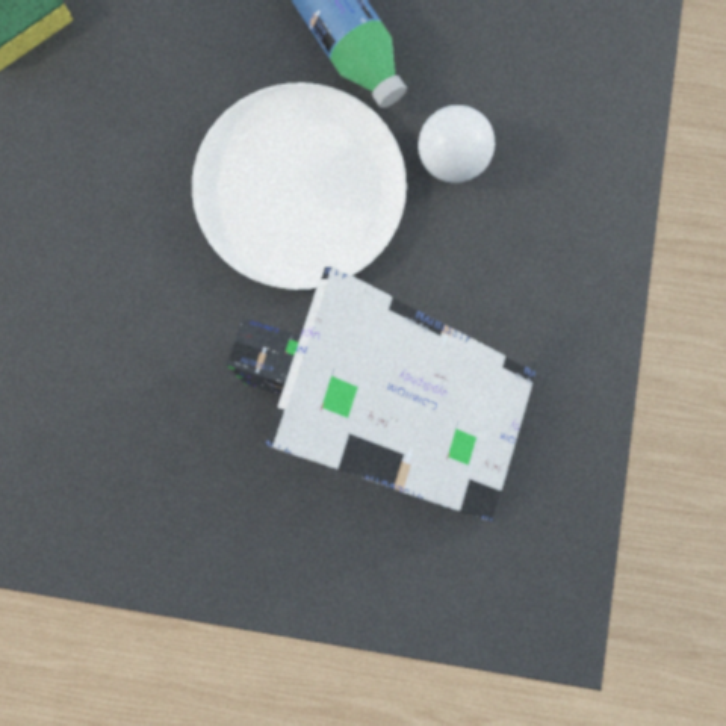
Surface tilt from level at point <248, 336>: 0°
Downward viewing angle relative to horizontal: 82°
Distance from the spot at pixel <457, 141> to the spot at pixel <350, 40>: 14.2 centimetres
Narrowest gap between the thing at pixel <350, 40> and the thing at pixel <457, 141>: 3.8 centimetres
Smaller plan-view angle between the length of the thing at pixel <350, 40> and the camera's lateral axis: 58°
